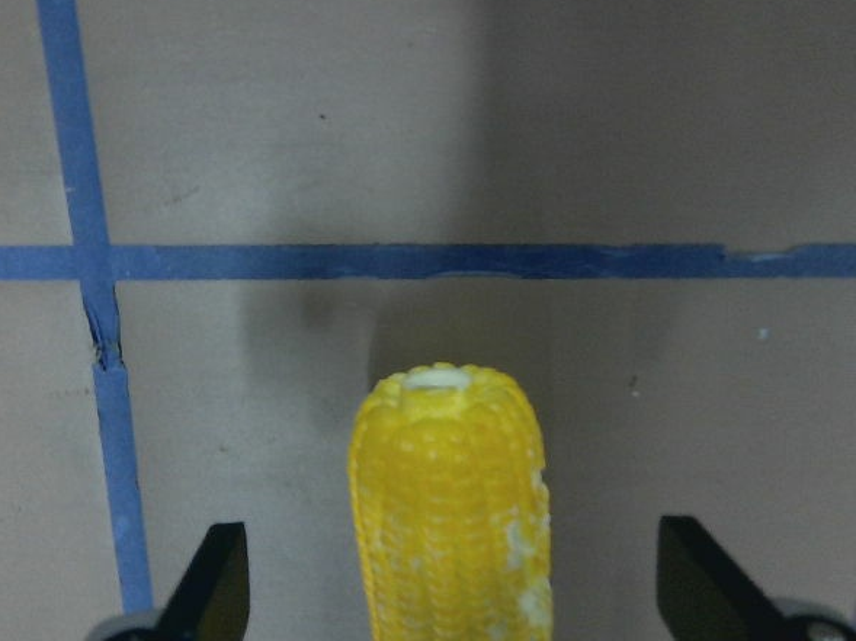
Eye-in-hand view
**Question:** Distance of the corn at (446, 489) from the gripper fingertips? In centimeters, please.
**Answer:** 1.5 cm

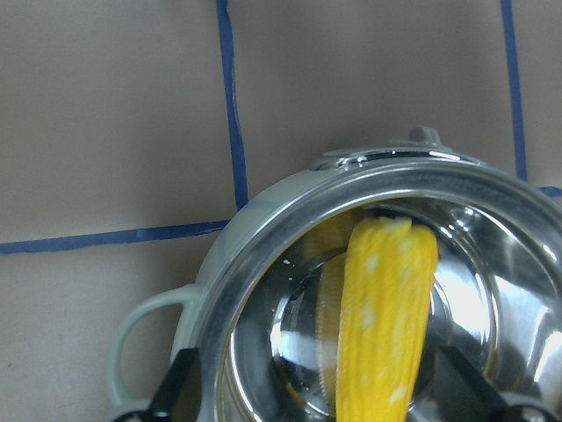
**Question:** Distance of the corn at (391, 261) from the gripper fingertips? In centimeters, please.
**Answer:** 9.0 cm

